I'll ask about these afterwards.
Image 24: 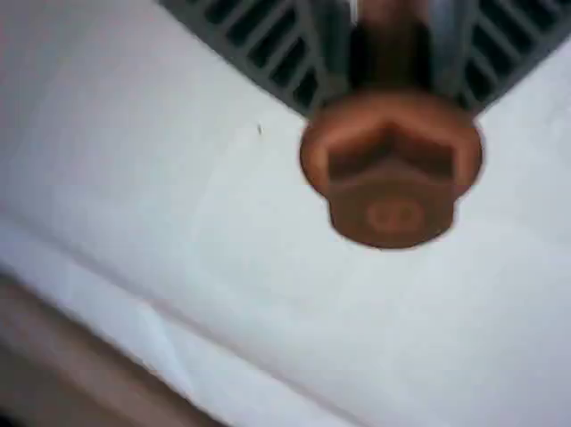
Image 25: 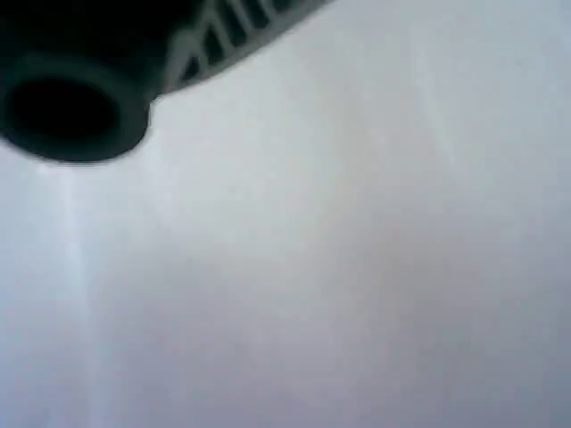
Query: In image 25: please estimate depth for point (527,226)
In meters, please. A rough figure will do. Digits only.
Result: 0.19
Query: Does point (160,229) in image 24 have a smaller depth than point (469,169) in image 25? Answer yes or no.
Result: No.
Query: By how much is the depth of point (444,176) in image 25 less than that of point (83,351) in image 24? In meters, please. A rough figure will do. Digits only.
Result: 0.05
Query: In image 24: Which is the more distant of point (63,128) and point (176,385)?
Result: point (176,385)
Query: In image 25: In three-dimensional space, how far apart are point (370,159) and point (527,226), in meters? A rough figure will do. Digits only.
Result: 0.08
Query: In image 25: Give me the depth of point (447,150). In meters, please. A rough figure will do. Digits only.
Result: 0.18
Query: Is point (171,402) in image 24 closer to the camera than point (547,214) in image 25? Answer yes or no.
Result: No.
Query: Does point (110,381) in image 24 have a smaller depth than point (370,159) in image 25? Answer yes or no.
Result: No.
